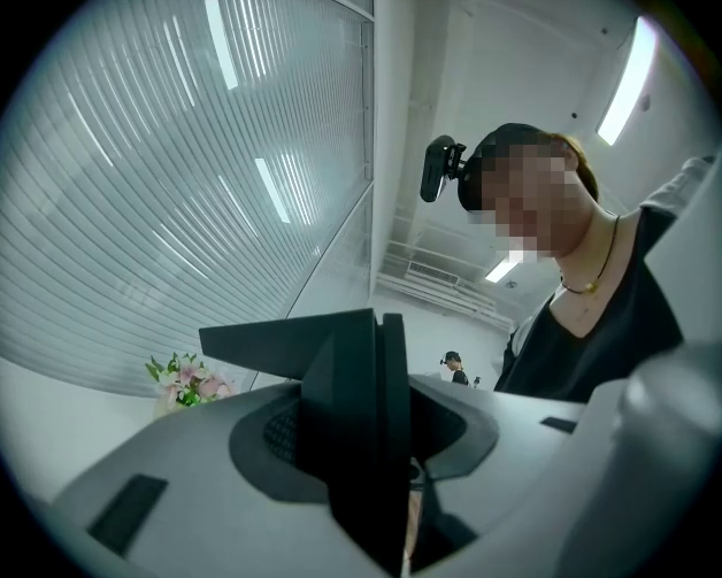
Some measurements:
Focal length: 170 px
From where the picture was taken, point (x=363, y=176) is about 1.1m away.
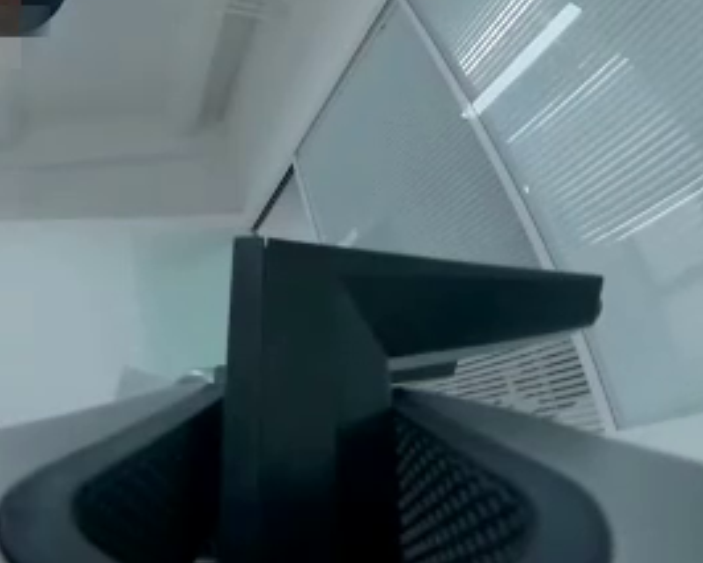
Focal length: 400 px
From where the picture was taken, point (x=72, y=136) is about 2.5m away.
